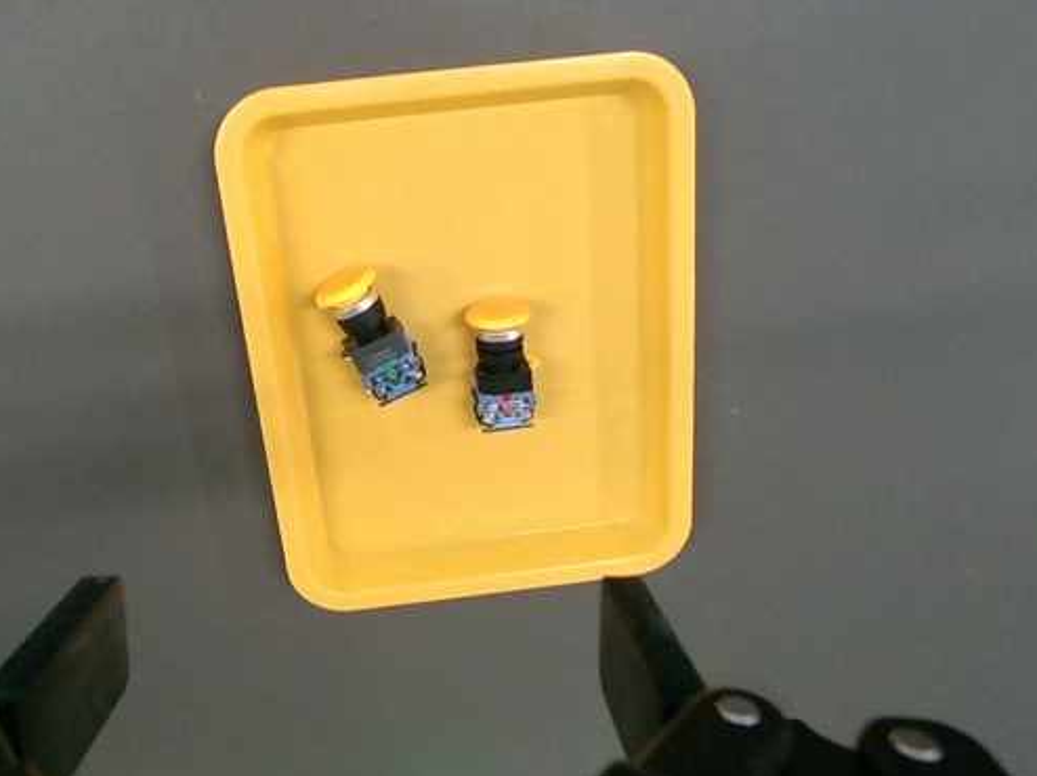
width across the yellow tray:
266 millimeters
range to the yellow button at pixel (345,286):
464 millimeters
dist the yellow tray at pixel (532,181) to the yellow button at pixel (345,286):
128 millimeters
the yellow tray z distance from camera:
485 millimeters
